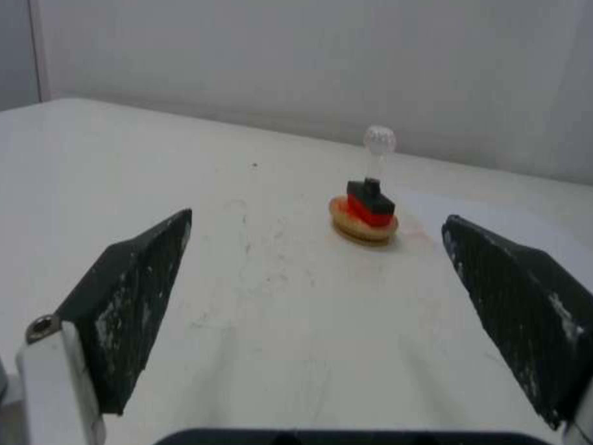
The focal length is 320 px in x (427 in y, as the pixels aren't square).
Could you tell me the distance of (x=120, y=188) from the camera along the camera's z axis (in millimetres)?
341

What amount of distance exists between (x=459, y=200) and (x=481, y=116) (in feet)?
0.70

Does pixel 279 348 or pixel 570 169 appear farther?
pixel 570 169

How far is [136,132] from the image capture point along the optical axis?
0.49m

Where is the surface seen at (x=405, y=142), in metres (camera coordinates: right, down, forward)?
(0.207, -0.114, 0.600)

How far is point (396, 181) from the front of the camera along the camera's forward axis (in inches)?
18.93

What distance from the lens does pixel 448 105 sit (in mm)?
586

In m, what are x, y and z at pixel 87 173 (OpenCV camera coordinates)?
(-0.240, -0.042, 0.357)

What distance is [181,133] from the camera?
51.6 cm

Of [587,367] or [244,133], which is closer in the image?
[587,367]

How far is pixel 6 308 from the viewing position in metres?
0.19

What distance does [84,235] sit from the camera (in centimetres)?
26.4

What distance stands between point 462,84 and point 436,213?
278mm

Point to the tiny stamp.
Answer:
(371, 194)

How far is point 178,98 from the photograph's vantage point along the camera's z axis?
0.58m

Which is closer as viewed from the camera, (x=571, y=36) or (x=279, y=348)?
(x=279, y=348)

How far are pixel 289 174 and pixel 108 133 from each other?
0.28m

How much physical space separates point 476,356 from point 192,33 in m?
0.54
